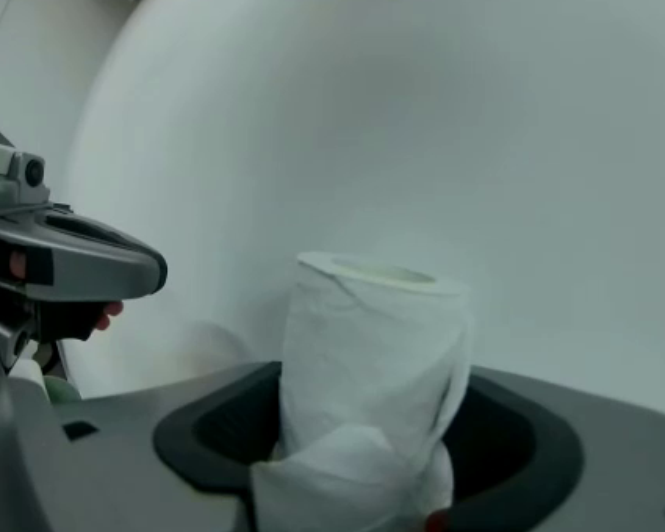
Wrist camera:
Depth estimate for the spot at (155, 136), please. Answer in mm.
249mm
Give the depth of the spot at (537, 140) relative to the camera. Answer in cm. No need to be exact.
9cm
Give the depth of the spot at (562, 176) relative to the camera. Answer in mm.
85mm
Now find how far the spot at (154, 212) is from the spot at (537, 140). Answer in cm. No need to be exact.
35cm
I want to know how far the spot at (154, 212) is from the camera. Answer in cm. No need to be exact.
24cm
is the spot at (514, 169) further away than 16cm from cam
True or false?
false
